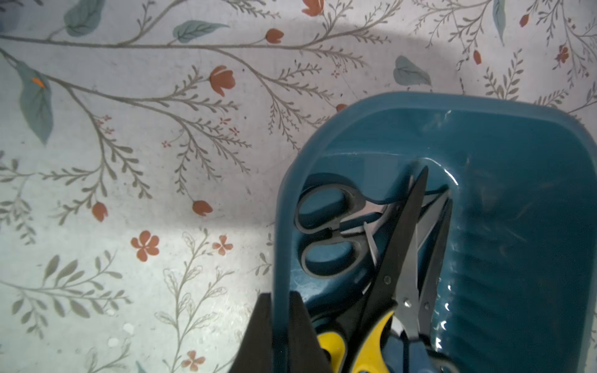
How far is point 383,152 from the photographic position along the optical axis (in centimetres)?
15.1

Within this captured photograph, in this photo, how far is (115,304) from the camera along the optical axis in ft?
0.42

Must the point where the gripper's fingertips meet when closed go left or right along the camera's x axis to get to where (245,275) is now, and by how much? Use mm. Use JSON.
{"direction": "left", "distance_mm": 28}

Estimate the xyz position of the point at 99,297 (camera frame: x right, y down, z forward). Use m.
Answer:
(-0.114, 0.065, 0.128)

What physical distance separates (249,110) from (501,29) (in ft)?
0.67

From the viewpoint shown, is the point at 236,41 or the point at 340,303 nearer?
the point at 236,41

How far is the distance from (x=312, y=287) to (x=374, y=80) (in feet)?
0.48

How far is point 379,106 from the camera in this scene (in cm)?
7.9

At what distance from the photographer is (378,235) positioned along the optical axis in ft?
0.50

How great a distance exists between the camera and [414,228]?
144mm

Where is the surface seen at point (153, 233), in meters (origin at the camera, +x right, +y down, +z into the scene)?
(-0.082, 0.029, 0.130)

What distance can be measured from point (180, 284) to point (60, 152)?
100 mm

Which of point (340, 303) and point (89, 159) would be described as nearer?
point (89, 159)

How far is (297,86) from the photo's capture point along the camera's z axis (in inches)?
5.47

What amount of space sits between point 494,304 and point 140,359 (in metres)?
0.25

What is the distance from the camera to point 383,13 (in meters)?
0.14

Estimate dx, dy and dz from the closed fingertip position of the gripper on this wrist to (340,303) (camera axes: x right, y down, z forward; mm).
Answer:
(40, 31, 59)

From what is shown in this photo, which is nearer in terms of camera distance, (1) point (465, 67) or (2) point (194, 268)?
(2) point (194, 268)

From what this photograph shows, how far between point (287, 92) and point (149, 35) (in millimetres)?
86

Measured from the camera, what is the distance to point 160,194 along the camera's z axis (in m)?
0.13

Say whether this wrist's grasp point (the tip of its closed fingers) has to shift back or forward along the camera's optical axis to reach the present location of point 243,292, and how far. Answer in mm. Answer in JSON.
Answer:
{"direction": "forward", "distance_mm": 47}

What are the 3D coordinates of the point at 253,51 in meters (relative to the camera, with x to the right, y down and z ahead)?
(-0.020, -0.079, 0.132)

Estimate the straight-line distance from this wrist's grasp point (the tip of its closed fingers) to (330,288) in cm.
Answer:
6.9

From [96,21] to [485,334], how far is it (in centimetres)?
32.1

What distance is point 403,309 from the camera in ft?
0.46
